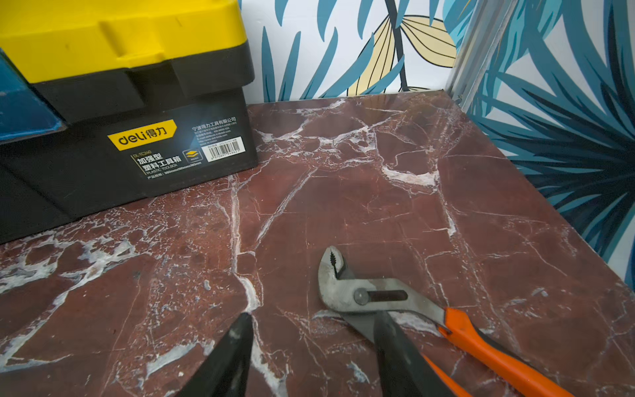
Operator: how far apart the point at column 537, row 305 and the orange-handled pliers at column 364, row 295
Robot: about 13.6 cm
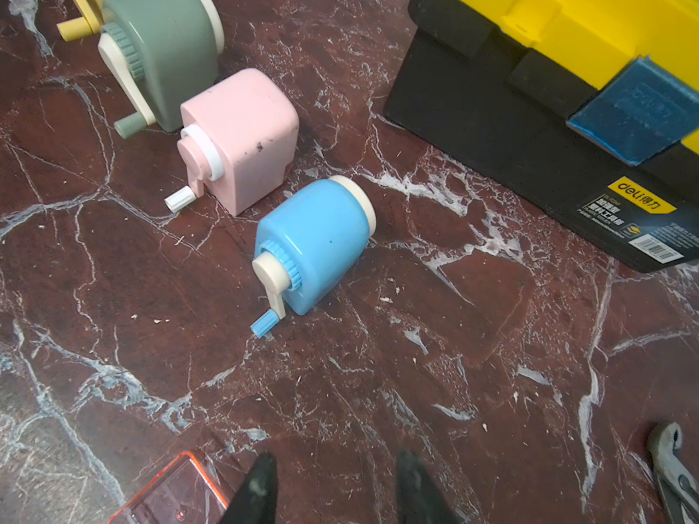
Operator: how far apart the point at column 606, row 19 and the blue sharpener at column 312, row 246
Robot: about 22.9 cm
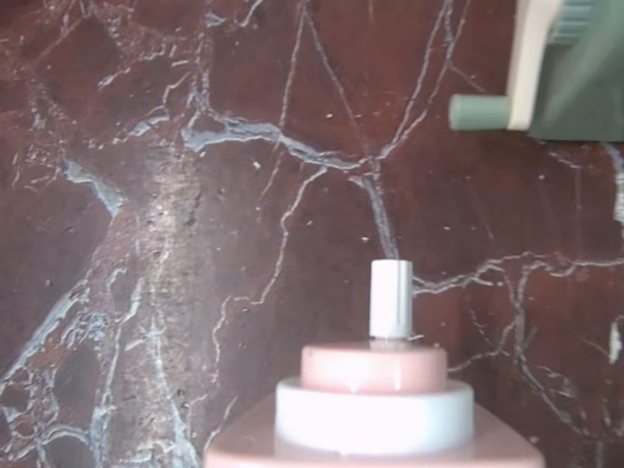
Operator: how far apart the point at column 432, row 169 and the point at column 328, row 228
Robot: about 4.9 cm
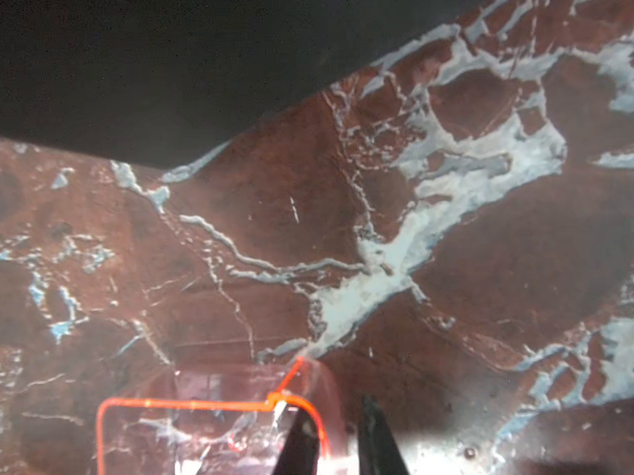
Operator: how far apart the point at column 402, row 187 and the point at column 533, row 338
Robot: about 6.0 cm
